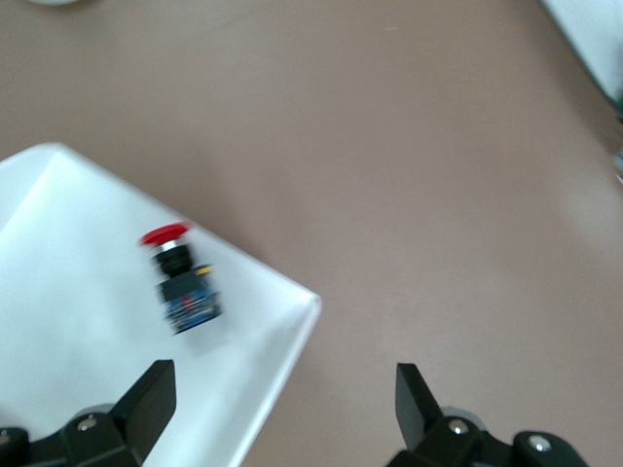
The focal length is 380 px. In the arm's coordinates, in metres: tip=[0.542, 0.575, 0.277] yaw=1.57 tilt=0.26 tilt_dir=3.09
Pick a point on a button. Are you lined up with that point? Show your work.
Button: pixel (179, 276)
Going straight down, the gripper lands at: (300, 320)
Error right in the image ≈ -0.087 m
Error up in the image ≈ 0.046 m
Image right, in the arm's axes = (cos(yaw), sin(yaw)) = (cos(1.57), sin(1.57)) = (0.001, 1.000)
Image up, in the arm's axes = (-sin(yaw), cos(yaw)) = (-1.000, 0.001)
Move = error right × image right + error up × image up = -0.087 × (0.001, 1.000) + 0.046 × (-1.000, 0.001) = (-0.046, -0.087) m
New position = tip + move = (0.542, 0.575) + (-0.046, -0.087) = (0.496, 0.488) m
Distance to move = √((-0.046)² + (-0.087)²) = 0.098 m
Lined up (within 0.02 m)? 0.098 ≥ 0.02, so no
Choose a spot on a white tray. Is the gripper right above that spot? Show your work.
White tray: pixel (79, 293)
Going straight down, the gripper lands at: (300, 320)
Error right in the image ≈ -0.181 m
Error up in the image ≈ 0.035 m
Image right, in the arm's axes = (cos(yaw), sin(yaw)) = (cos(1.57), sin(1.57)) = (0.001, 1.000)
Image up, in the arm's axes = (-sin(yaw), cos(yaw)) = (-1.000, 0.001)
Move = error right × image right + error up × image up = -0.181 × (0.001, 1.000) + 0.035 × (-1.000, 0.001) = (-0.035, -0.181) m
New position = tip + move = (0.542, 0.575) + (-0.035, -0.181) = (0.507, 0.394) m
Distance to move = √((-0.035)² + (-0.181)²) = 0.184 m
Lined up (within 0.02 m)? 0.184 ≥ 0.02, so no
